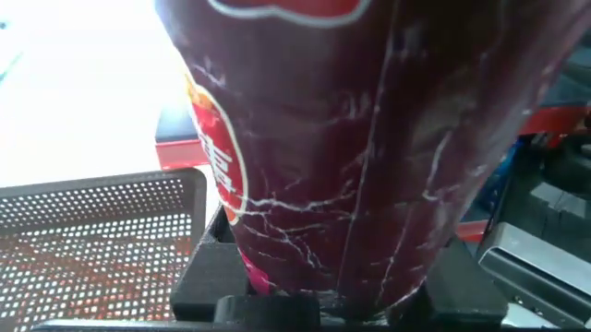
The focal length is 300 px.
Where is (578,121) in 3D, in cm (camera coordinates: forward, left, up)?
(44.0, -41.5, 7.2)

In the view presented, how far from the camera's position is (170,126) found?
1.491ft

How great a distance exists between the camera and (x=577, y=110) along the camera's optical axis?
429 millimetres

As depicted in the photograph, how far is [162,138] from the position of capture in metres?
0.440

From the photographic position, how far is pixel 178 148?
17.38 inches

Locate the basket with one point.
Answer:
[102, 231]

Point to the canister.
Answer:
(351,157)

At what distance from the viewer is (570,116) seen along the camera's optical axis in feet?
1.433

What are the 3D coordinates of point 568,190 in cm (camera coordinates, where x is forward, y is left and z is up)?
(44.6, -40.5, -3.0)

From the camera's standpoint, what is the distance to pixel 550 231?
16.21 inches

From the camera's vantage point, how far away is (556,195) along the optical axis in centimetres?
44.2

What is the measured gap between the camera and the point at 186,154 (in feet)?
1.472
